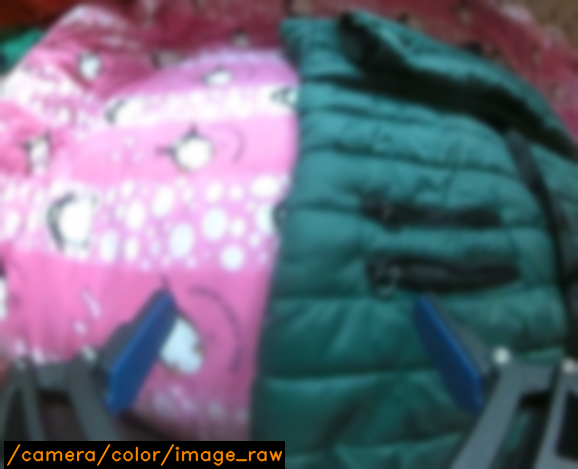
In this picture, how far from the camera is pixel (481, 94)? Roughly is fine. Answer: approx. 225 millimeters
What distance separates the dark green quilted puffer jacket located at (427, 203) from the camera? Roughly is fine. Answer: approx. 178 millimeters
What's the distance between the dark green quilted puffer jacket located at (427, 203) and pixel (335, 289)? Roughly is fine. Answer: approx. 94 millimeters
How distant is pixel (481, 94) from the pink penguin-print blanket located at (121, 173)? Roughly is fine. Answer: approx. 354 millimeters
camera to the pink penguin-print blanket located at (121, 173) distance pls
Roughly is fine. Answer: approx. 198 millimeters
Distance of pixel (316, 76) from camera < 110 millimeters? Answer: no
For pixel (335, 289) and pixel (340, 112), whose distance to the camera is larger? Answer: pixel (340, 112)
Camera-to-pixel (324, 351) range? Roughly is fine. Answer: approx. 127 millimeters
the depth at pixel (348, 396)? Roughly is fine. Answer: approx. 121 millimeters
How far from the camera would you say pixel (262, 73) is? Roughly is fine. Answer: approx. 294 millimeters
